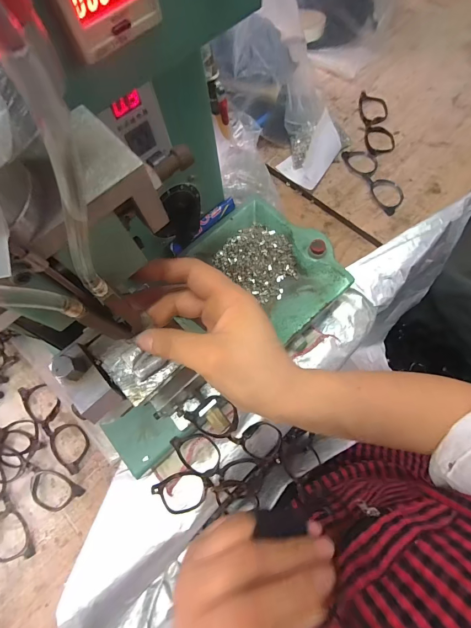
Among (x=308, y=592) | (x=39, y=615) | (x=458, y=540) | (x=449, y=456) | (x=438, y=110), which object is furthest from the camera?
(x=438, y=110)

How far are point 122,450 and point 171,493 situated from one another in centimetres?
8.9

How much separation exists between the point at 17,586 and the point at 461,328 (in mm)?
1734

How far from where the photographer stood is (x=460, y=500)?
24.8 cm

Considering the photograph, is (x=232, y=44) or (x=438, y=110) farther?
(x=438, y=110)

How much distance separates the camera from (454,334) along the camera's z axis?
5.113 feet

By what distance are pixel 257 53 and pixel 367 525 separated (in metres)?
0.628

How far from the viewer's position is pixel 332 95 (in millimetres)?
692

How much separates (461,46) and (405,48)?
0.183 m

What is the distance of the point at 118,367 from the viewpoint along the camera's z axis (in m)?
0.281

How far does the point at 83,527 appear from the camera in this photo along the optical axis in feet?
1.370

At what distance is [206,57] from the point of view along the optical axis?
31.9 centimetres

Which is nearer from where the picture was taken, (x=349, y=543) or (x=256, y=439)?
(x=349, y=543)

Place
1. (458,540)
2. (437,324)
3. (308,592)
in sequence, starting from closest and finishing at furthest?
1. (308,592)
2. (458,540)
3. (437,324)

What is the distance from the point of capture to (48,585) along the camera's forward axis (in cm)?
40.3

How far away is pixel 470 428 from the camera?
0.828ft

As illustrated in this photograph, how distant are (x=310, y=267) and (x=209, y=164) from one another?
0.191 metres

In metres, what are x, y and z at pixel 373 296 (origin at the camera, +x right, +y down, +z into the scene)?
(0.217, -0.028, 0.486)

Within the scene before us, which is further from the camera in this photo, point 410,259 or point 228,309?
point 410,259

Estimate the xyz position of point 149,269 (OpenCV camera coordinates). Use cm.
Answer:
(-6.2, -3.3, 22.4)

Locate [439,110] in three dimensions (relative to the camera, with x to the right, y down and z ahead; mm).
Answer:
(468, -467, 709)

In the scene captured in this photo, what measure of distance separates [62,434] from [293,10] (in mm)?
806

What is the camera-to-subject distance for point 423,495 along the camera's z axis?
10.93 inches
